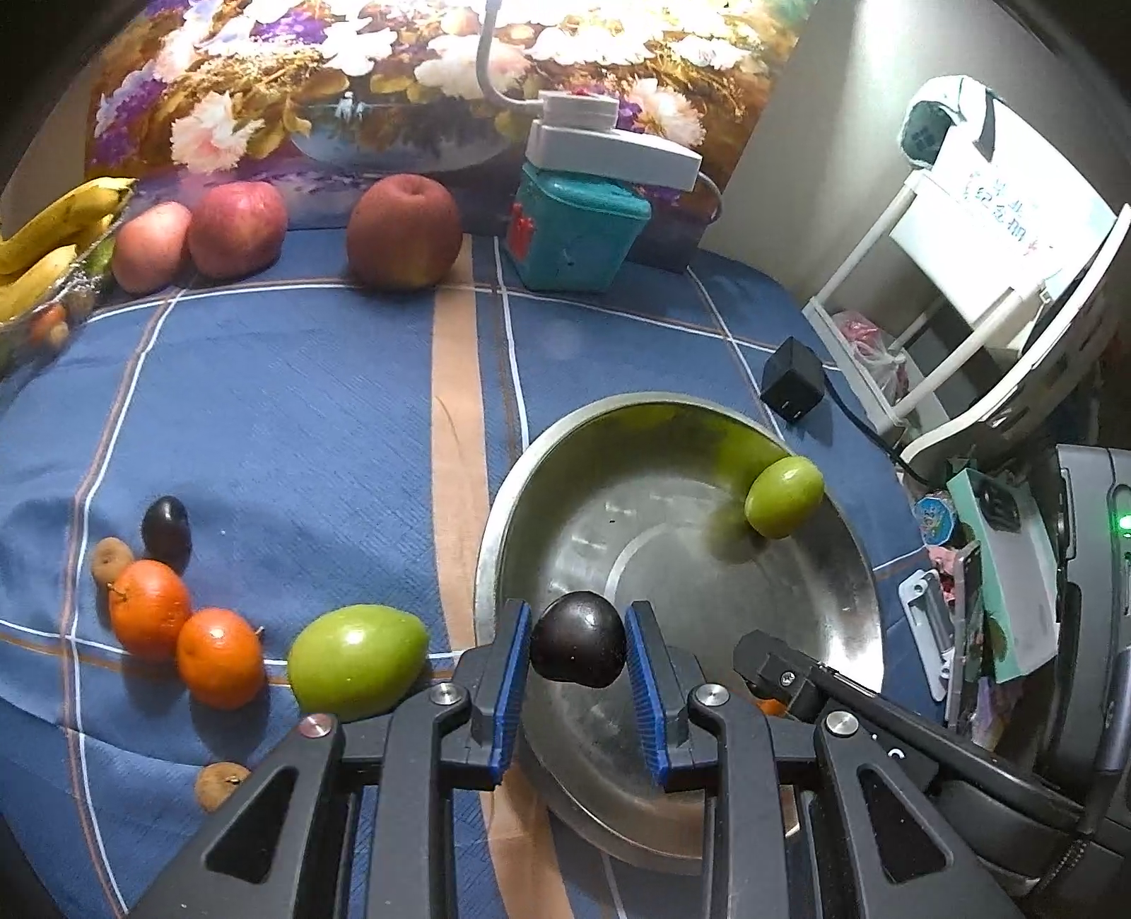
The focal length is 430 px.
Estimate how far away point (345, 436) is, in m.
0.18
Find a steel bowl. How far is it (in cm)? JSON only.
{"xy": [495, 538], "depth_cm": 15.7}
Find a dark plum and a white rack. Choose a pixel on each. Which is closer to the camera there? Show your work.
Dark plum: at (578, 640), depth ≈ 11.4 cm
White rack: at (919, 340), depth ≈ 60.2 cm
Depths: 11.4 < 60.2
Answer: dark plum
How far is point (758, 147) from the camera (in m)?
0.33
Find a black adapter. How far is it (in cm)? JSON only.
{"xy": [794, 380], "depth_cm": 29.4}
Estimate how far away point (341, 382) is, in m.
0.20
